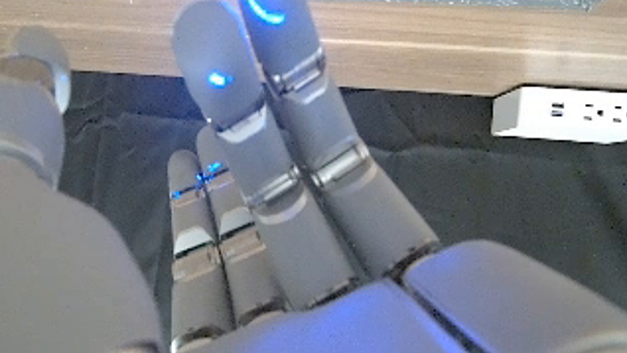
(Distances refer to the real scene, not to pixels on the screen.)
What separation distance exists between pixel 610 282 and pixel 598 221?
0.07m

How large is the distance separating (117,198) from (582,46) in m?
0.52

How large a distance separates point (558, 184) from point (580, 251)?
0.256 ft

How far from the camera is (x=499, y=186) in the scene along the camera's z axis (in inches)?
23.42

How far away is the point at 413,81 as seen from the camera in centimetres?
54.9

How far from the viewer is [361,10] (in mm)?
357

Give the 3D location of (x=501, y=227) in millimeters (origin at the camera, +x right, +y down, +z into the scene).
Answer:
(229, 62, 587)

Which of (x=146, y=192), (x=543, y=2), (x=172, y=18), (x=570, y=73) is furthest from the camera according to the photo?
(x=146, y=192)

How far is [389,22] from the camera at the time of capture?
0.38 m

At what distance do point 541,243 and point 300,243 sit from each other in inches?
21.72

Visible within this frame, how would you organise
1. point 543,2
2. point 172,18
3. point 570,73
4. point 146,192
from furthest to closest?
1. point 146,192
2. point 570,73
3. point 172,18
4. point 543,2

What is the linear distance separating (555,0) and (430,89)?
249mm

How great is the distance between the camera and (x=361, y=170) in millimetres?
118

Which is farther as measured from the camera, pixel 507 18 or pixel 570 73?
pixel 570 73

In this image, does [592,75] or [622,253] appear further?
[622,253]

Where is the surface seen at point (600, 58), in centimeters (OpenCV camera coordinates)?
(24.9, -9.4, 44.1)

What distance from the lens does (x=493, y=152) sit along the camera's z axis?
1.970ft

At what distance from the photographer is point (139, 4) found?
0.36 m

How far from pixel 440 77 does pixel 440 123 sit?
8.7cm

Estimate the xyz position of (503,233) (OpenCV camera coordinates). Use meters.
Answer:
(0.231, 0.068, 0.586)

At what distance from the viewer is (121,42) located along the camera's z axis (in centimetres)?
45.6

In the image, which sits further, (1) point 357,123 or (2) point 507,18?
(1) point 357,123

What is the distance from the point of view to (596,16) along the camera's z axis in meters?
0.36
